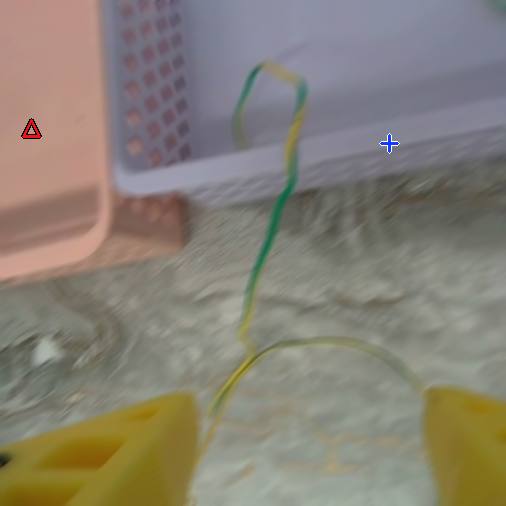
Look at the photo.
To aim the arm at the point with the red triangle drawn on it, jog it 194 millimetres left and 29 millimetres up.
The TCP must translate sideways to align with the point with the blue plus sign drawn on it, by 30 millimetres right.
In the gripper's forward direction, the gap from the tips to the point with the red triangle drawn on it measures 230 millimetres.
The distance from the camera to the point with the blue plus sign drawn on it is 153 millimetres.
